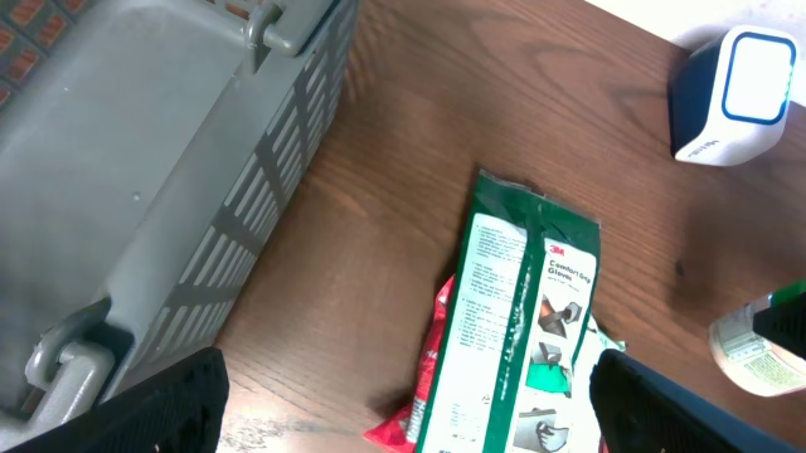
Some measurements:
Report fingertip-to-green package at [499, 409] range.
10.7 inches
